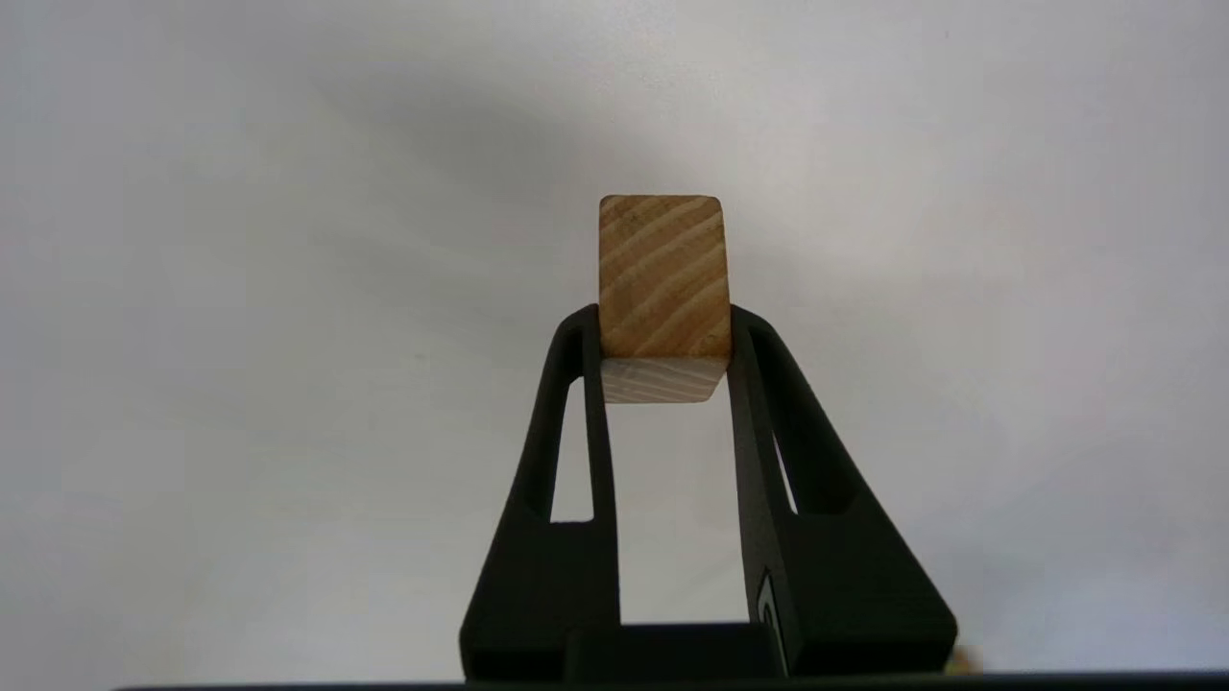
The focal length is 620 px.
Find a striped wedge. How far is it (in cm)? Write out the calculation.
Location: (662, 274)
Edge pixels: (598, 299), (729, 299)
Size in the image = 729 - 598 = 131 px
Real size ≈ 2.4 cm
Depth = focal length × real size / size in the image = 620 × 2.4 / 131 = 11.4 cm
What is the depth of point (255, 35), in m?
0.169
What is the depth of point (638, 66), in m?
0.183
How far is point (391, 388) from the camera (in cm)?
22.0
